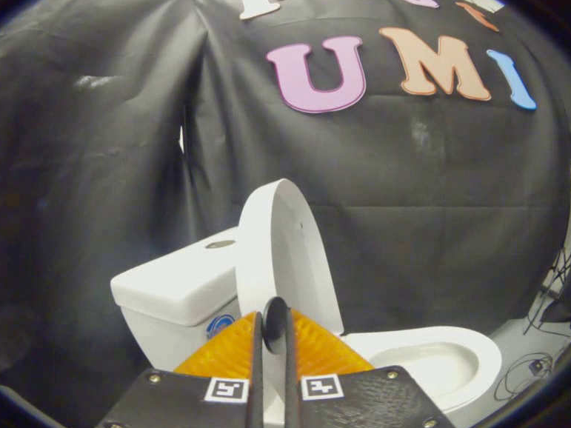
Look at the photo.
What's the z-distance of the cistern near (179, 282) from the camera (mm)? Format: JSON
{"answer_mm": 197}
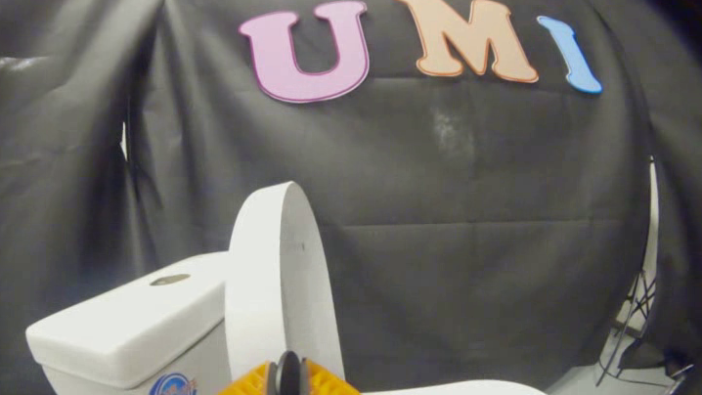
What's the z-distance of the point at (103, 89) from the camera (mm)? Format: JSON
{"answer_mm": 495}
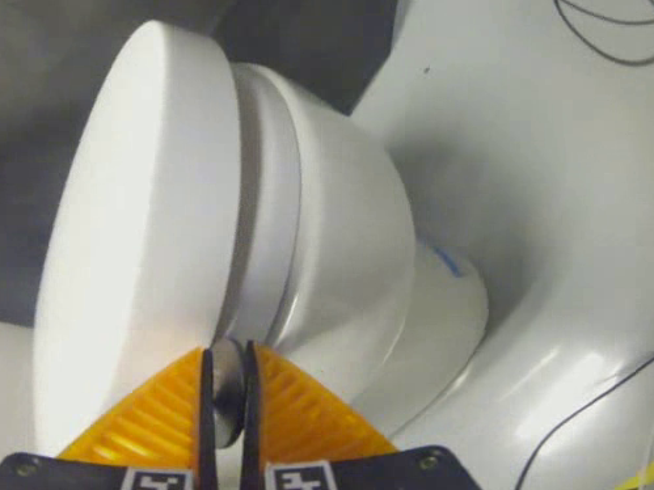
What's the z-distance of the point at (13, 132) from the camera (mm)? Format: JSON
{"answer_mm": 531}
